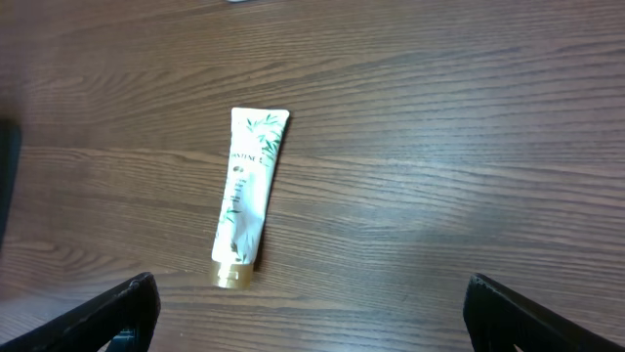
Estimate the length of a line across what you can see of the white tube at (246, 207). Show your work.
Physical size ≈ 20.8 cm
Opposite edges: (236, 287), (260, 110)
Apparent size = √((260 - 236)² + (287 - 110)²) = 179 px
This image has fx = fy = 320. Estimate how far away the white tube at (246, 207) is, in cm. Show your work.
Depth = focal length × physical size / apparent size = 320 × 20.8 / 179 = 37.2 cm
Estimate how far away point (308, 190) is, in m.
0.378
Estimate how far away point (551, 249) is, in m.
0.291
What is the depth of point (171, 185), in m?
0.448
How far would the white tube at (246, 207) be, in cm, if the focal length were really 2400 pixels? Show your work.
Depth = focal length × physical size / apparent size = 2400 × 20.8 / 179 = 278.9 cm
